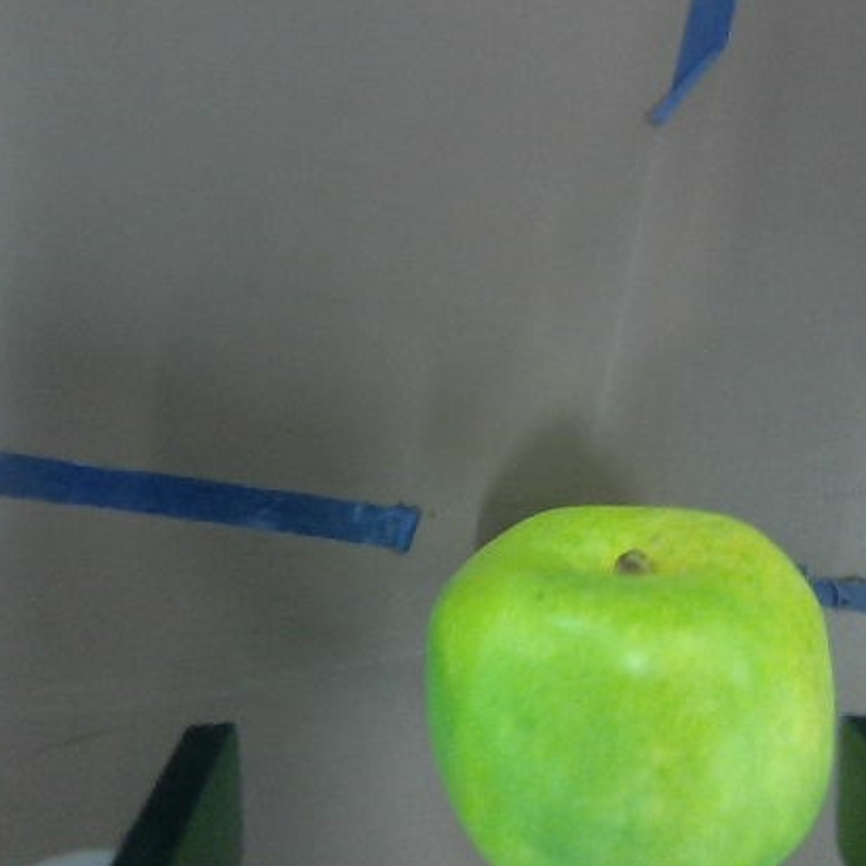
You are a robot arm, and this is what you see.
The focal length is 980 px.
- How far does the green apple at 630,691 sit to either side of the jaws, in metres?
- 0.016 metres right
